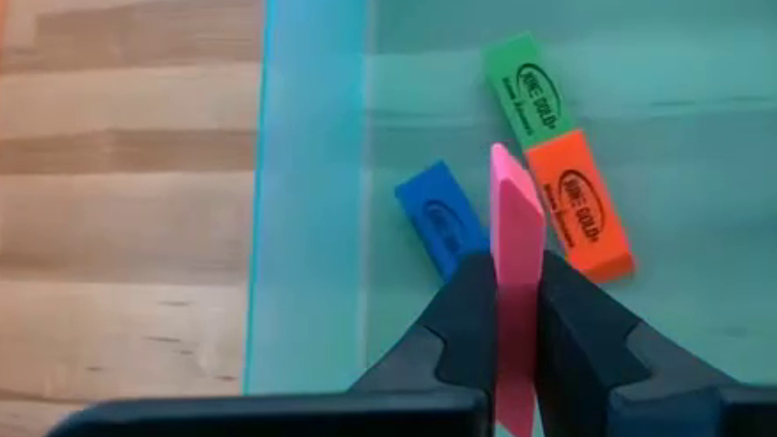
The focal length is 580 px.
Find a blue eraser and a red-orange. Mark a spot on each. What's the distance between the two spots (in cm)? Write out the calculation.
Blue eraser: at (438, 218), depth ≈ 19.6 cm
Red-orange: at (579, 206), depth ≈ 18.7 cm
Offset across the image ≈ 4.7 cm
Depth offset = 19.6 − 18.7 = 0.9 cm
Total distance = √(offset across the image² + depth offset²) = √(4.7² + 0.9²) = 4.8 cm
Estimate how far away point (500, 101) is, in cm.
20.8
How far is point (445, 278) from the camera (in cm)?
19.5
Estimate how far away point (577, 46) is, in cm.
20.6
